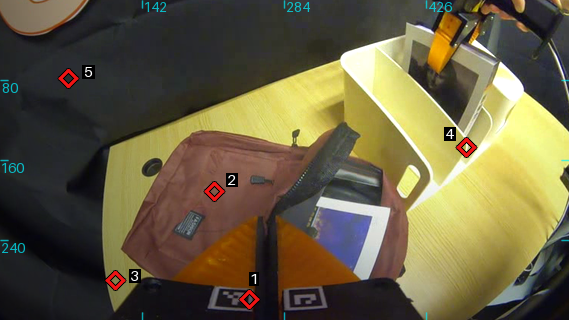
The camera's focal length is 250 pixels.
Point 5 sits 32.8 cm from the camera.
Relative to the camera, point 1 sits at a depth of 6.9 cm.
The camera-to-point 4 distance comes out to 27.5 cm.
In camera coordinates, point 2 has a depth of 36.2 cm.
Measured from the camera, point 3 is 34.3 cm away.
